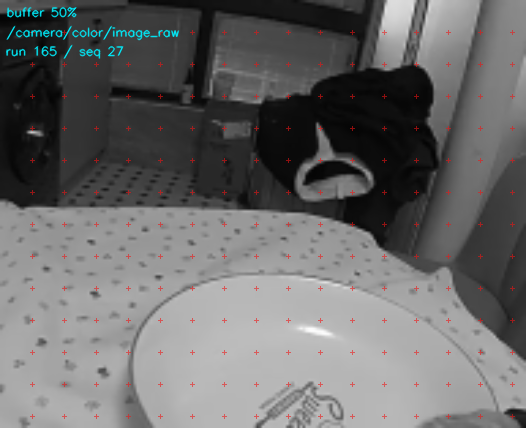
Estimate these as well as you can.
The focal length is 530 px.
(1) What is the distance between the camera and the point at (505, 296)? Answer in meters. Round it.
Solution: 1.1 metres
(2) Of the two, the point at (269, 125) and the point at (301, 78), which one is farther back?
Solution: The point at (301, 78)
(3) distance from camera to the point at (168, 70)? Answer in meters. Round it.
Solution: 2.8 metres
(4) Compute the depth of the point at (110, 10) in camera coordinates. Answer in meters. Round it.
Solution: 2.4 metres
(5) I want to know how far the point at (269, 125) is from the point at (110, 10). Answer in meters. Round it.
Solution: 1.6 metres
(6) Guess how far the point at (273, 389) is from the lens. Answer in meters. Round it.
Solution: 0.3 metres
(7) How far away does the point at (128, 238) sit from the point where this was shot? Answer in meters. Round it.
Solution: 0.5 metres
